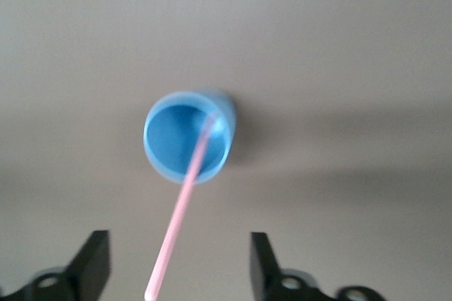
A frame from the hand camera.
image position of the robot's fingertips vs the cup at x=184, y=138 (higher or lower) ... lower
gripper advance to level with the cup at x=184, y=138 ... 21.6 centimeters
